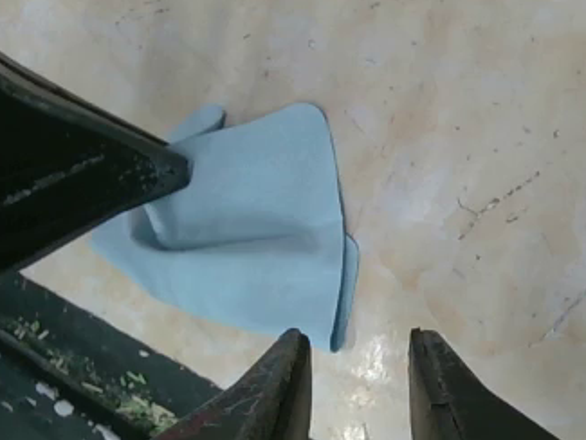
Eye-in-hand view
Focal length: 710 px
### The cloth near (255, 231) — depth? Roughly is fine. Answer in a sentence.
Seen from the camera, the cloth near (255, 231) lies at a depth of 0.27 meters.

### What's the depth to pixel (303, 366)? Roughly is fine. Answer in a sentence.
Along the camera's viewing axis, pixel (303, 366) is 0.13 meters out.

### What depth would a depth sensor at the camera report for pixel (143, 184)? Roughly is fine. Answer in a sentence.
Looking through the camera, pixel (143, 184) is about 0.26 meters away.

### Compute the depth of pixel (107, 253) in camera coordinates. Roughly is fine. Answer in a sentence.
The camera sees pixel (107, 253) at a depth of 0.32 meters.

### Can you tell if pixel (485, 284) is closer to the camera than pixel (289, 238)? Answer yes or no.
Yes

### What distance is there between pixel (112, 179) and the cloth near (255, 231)? Roughly is fine. Answer in a sentence.
The 3D distance between pixel (112, 179) and the cloth near (255, 231) comes to 0.05 meters.

